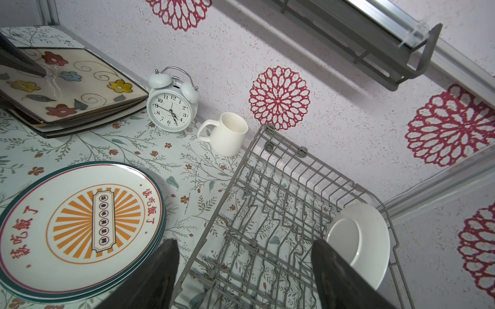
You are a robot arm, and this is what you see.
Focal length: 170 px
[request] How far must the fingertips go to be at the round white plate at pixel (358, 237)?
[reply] ~30.9 cm
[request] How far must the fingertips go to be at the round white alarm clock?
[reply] ~38.6 cm
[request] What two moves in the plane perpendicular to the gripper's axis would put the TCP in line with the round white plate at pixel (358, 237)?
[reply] right: 20.1 cm, down: 17.9 cm
